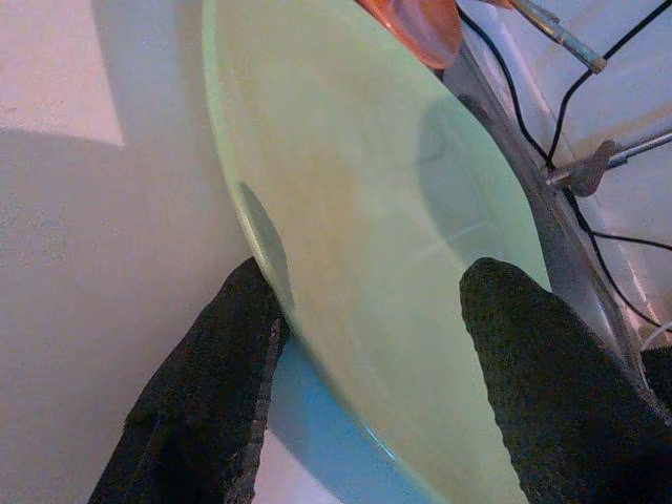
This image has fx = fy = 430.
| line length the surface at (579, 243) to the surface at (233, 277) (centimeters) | 59.6 |
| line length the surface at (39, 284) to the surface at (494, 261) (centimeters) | 9.4 |
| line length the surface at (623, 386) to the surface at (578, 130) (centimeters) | 56.7 |
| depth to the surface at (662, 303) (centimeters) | 68.5 |
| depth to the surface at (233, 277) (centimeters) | 8.7 |
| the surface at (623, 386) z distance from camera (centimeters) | 6.2 |
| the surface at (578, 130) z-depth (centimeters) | 53.0 |
